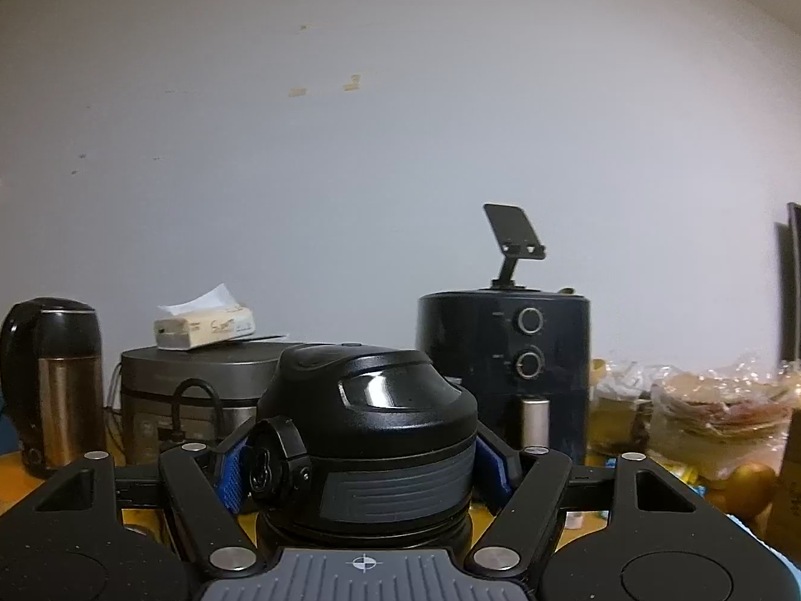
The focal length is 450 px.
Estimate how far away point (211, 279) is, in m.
1.013
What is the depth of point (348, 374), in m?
0.109
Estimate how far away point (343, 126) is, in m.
1.000
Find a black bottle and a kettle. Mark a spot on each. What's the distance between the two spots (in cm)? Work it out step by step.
Black bottle: at (366, 434), depth ≈ 10.0 cm
Kettle: at (51, 381), depth ≈ 53.0 cm
Gap across the image ≈ 45.8 cm
Depth gap = 53.0 - 10.0 = 43.0 cm
Distance = sqrt(gap across the image^2 + depth gap^2) = sqrt(45.8^2 + 43.0^2) = 62.8 cm
